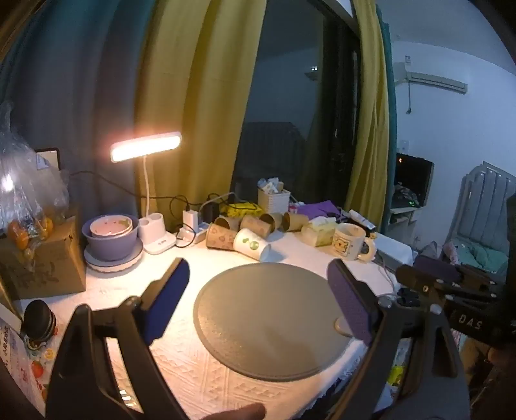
If a cord tied at the lens exactly reached the grey round turntable, would it be too short for the white paper cup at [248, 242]? -> yes
Were both items moved onto the same ray from the camera without changing their distances, which would be the occluded one, the white paper cup or the grey round turntable? -> the white paper cup
